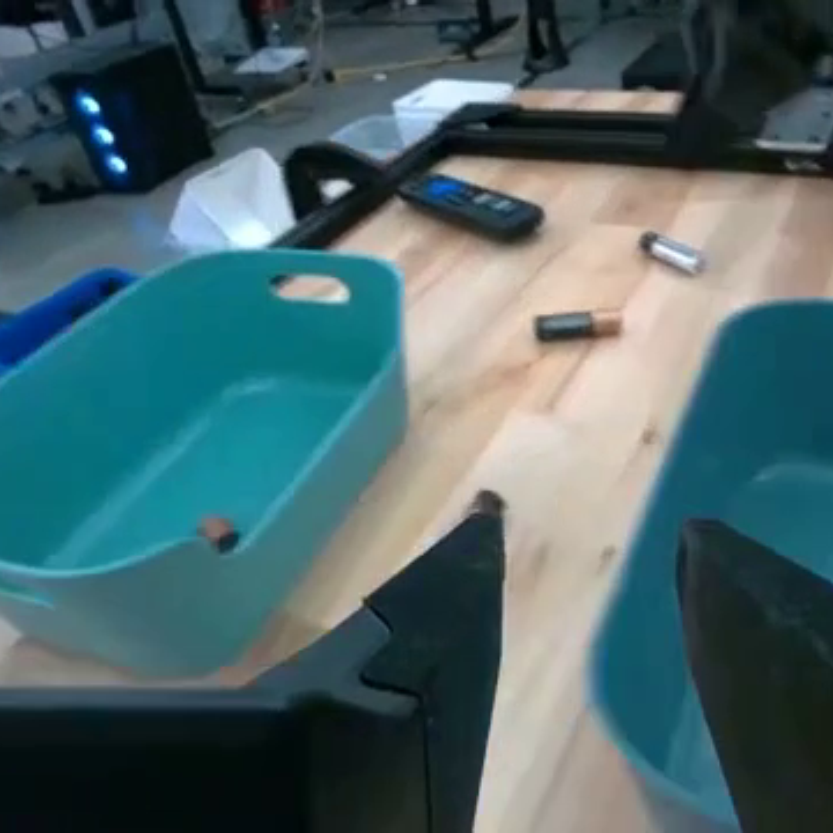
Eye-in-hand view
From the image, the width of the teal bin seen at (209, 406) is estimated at 210 millimeters.
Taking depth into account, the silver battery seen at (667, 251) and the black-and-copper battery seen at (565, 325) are 106 millimeters apart.
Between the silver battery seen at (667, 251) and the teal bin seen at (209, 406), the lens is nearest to the teal bin.
